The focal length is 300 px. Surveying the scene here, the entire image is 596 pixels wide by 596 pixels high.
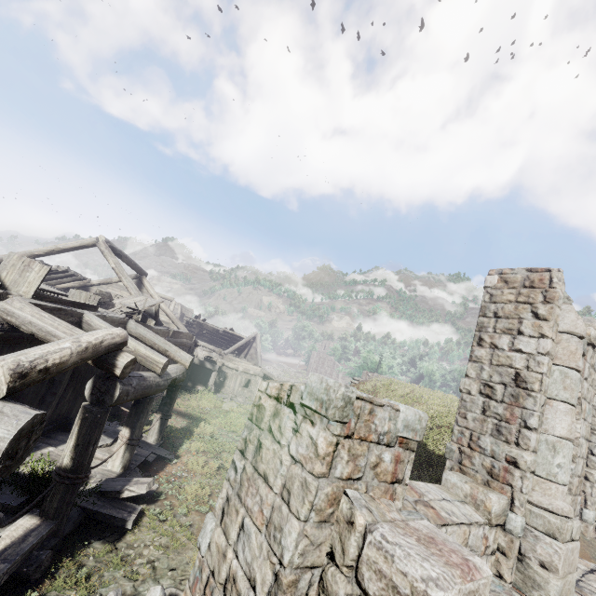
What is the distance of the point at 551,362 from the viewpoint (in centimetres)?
544

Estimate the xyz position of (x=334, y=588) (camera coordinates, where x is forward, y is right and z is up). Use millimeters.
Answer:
(2246, 277, -2186)

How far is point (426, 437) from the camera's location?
433 inches

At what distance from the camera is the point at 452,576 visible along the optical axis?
1.89 meters

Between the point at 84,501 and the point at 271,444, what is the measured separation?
4927 millimetres

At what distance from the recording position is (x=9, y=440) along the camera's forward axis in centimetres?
283

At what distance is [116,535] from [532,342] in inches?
326

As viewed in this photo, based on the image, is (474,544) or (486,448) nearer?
(474,544)

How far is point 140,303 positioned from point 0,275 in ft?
21.4

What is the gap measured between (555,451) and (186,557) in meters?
6.55

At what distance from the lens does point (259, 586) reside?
234 centimetres

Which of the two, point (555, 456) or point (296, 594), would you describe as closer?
point (296, 594)

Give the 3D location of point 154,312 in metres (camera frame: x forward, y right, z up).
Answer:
(14.28, -6.90, -0.69)

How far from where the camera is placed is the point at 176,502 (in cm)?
645

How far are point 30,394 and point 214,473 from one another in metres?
4.63

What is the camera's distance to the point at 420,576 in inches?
72.3

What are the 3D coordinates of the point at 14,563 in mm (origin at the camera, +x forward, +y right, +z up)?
(3789, -3606, -3381)

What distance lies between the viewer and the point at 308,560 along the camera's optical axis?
2.31 metres

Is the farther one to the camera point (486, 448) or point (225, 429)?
point (225, 429)

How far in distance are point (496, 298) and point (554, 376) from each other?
69.2 inches

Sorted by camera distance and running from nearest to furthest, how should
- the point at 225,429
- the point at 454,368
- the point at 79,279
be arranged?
the point at 225,429
the point at 79,279
the point at 454,368

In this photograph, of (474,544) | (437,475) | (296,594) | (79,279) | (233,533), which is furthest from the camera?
(79,279)

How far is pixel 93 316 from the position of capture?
7484 millimetres
